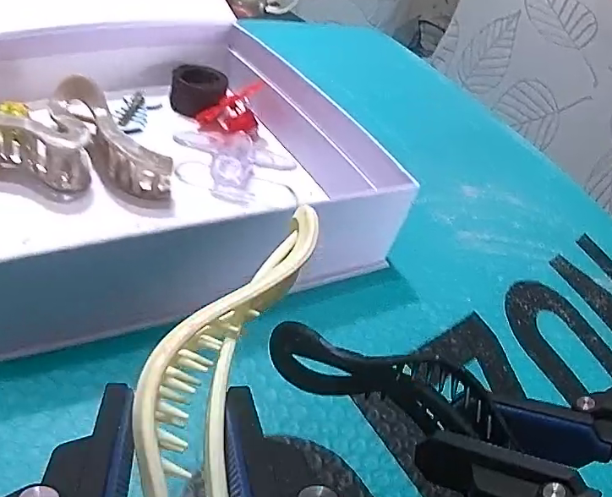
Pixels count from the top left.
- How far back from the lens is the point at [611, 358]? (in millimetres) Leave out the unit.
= 310
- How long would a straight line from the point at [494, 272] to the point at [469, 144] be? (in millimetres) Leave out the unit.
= 173
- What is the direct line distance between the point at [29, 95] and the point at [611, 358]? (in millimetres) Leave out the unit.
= 451
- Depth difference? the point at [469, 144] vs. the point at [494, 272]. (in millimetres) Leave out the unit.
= 130
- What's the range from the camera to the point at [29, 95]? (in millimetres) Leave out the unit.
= 323
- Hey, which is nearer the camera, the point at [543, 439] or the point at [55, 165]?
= point at [543, 439]
